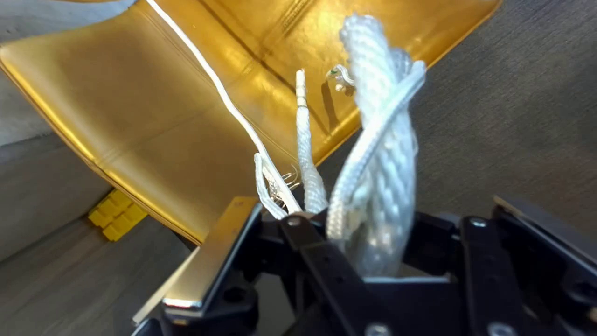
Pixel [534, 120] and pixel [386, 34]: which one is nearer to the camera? pixel [386, 34]
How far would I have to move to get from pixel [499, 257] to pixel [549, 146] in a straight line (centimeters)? 147.3
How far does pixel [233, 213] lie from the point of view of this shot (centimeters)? 13.2
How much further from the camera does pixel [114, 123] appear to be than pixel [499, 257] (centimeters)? 33.2
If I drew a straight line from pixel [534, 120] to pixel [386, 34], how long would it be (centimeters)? 101.1
